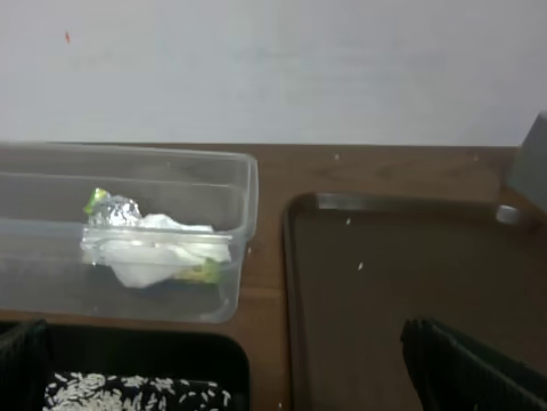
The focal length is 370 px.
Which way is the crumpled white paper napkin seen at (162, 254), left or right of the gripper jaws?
Left, that's it.
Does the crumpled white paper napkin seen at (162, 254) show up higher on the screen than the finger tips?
Yes.
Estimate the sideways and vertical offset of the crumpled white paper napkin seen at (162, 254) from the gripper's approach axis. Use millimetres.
Move the gripper 48 mm to the left and 74 mm down.
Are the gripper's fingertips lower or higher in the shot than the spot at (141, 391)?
In the shot, the gripper's fingertips appear higher than the spot at (141, 391).
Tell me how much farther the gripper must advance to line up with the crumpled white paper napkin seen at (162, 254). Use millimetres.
Looks like 150 mm.
